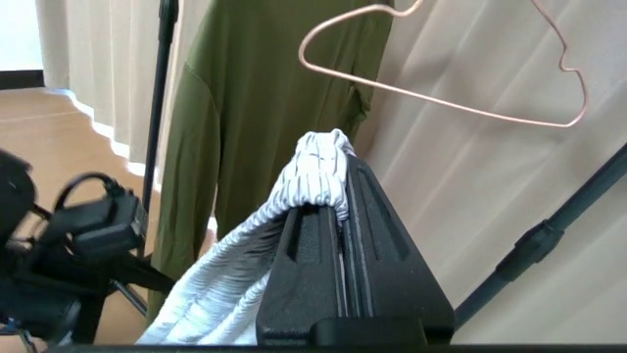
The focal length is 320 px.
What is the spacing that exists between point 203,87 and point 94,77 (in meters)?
0.805

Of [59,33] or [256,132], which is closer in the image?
[256,132]

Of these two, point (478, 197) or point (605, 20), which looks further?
point (478, 197)

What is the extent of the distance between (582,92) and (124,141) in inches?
49.65

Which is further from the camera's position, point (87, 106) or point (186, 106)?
point (87, 106)

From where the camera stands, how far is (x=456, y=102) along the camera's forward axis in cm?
56.4

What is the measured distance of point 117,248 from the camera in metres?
0.352

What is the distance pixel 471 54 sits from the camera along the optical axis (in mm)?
520

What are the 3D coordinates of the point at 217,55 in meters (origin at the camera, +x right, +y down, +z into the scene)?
(-0.130, -0.166, 0.430)

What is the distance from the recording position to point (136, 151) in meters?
1.157

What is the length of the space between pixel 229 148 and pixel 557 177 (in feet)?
1.855

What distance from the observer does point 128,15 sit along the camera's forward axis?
82.4cm

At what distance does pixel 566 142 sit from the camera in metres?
0.514

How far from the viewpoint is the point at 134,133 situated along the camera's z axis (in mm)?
1084

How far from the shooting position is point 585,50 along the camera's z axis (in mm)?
454

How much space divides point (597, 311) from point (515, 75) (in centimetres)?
48.6

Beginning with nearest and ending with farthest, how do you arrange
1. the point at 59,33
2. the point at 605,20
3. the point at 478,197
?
the point at 605,20 < the point at 478,197 < the point at 59,33

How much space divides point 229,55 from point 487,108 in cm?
43.4

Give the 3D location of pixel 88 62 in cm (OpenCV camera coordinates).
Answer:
(-70.5, -36.3, 98.4)

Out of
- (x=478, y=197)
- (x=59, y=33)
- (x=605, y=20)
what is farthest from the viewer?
(x=59, y=33)

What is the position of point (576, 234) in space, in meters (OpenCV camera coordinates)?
(0.476, 0.103, 0.564)

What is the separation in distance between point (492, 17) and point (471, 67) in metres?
0.077

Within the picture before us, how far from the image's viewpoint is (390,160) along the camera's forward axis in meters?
0.671
